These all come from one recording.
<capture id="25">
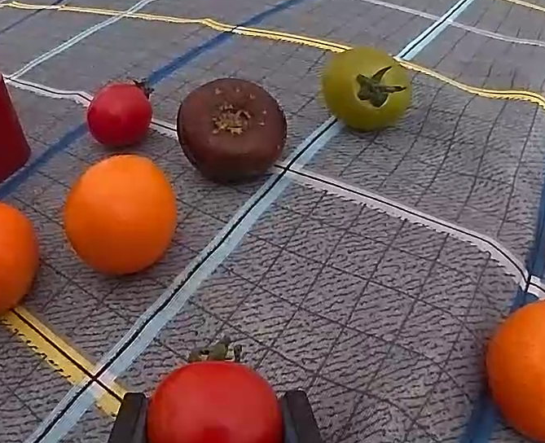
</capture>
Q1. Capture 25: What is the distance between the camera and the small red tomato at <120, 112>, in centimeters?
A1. 20.4 centimetres

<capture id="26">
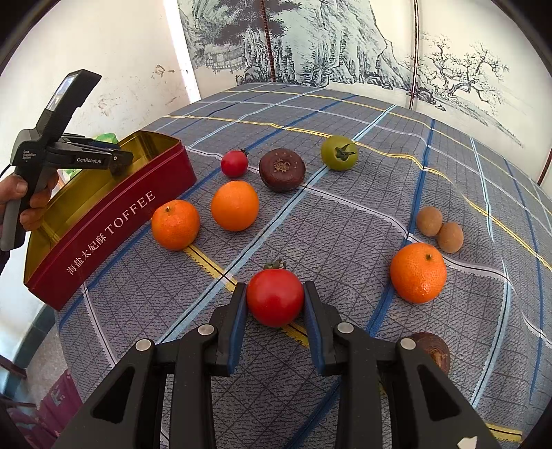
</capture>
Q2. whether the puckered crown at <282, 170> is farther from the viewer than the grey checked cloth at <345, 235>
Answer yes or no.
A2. Yes

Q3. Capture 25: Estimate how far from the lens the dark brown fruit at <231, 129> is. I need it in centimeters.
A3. 18.4 centimetres

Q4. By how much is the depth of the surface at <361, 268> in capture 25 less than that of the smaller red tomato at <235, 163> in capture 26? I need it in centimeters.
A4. 4.2 centimetres

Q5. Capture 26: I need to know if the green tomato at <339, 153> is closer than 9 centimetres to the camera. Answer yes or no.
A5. No

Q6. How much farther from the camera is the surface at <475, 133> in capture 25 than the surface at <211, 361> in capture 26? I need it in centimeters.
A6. 14.5 centimetres

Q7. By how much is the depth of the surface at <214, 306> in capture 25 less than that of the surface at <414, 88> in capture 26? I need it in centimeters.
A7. 24.4 centimetres

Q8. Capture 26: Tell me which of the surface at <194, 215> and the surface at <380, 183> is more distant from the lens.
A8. The surface at <380, 183>

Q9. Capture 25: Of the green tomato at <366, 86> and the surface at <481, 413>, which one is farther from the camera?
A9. The green tomato at <366, 86>

